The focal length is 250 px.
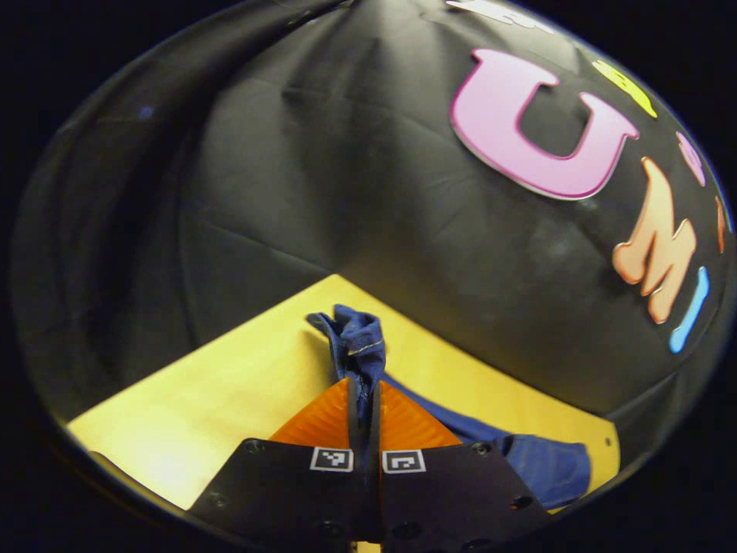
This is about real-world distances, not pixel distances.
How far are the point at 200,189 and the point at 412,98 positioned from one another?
52.4cm

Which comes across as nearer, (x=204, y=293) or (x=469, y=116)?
(x=469, y=116)

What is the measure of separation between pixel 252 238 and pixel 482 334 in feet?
1.87

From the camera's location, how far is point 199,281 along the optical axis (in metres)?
0.54

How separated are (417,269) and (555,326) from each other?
347 millimetres

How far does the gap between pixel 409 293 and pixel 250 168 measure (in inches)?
18.70

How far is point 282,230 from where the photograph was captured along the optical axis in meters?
0.50

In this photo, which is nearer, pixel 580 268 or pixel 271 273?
pixel 580 268

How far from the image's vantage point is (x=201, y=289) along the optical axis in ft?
1.80

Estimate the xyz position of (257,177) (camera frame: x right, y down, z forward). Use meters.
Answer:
(-0.244, -0.249, 0.461)

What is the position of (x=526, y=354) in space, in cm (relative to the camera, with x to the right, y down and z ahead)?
(36.8, 20.5, 46.0)

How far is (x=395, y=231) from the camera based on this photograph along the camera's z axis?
47.0cm

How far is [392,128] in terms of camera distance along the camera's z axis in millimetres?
393

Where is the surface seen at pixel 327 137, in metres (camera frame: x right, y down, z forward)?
(-0.085, -0.323, 0.426)

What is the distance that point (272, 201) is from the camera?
18.92 inches

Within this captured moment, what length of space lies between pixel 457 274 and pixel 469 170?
23.0cm

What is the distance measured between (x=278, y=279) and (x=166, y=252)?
308 millimetres

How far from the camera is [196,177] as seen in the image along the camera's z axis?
0.44 metres

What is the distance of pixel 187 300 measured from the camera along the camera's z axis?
1.706 ft

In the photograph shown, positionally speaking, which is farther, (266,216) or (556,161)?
(266,216)

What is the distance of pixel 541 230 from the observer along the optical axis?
36.7 centimetres
